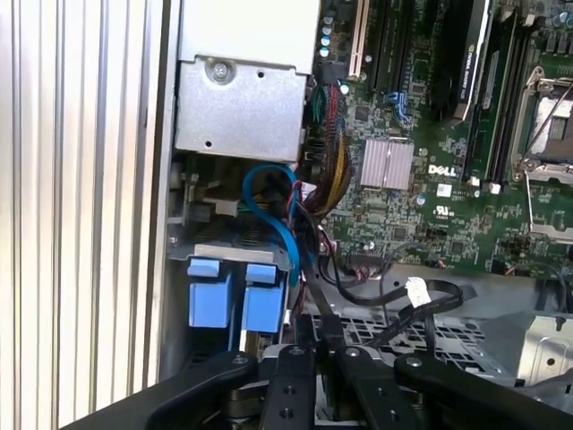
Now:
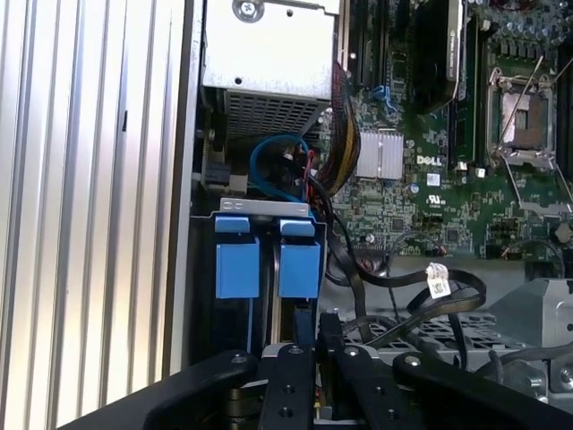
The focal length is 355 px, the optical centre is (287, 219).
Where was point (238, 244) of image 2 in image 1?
[210, 283]
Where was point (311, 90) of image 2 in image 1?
[278, 151]
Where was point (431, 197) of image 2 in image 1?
[439, 208]
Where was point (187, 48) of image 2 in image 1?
[160, 116]
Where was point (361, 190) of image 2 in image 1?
[365, 198]
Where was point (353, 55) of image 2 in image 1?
[368, 58]
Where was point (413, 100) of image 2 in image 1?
[429, 108]
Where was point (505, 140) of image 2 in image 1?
[533, 151]
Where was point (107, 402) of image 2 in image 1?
[133, 359]
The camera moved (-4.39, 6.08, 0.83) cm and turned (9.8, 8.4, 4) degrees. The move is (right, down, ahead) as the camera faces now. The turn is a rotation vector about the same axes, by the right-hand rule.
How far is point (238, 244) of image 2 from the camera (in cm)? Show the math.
In image 1: (210, 283)
Lens distortion: small
Corrected for the turn = (210, 283) rotated by (-9.8, -8.4, -4) degrees = (155, 361)
Disparity in y = 361 - 244 = 117 px
Pixels from centre = 361 - 219 = 142 px
Depth = (focal length × move down - pixels from centre × move ahead) / disparity = (355 × 6.08 - 142 × 0.83) / 117 = (2158.4 - 117.86) / 117 = 2040.54 / 117 = 17.4 cm
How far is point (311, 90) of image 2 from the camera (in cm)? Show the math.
In image 1: (278, 151)
Lens distortion: small
Corrected for the turn = (278, 151) rotated by (-9.8, -8.4, -4) degrees = (223, 215)
Disparity in y = 215 - 90 = 125 px
Pixels from centre = 215 - 219 = -4 px
Depth = (focal length × move down - pixels from centre × move ahead) / disparity = (355 × 6.08 - (-4) × 0.83) / 125 = (2158.4 - (-3.32)) / 125 = 2161.72 / 125 = 17.3 cm
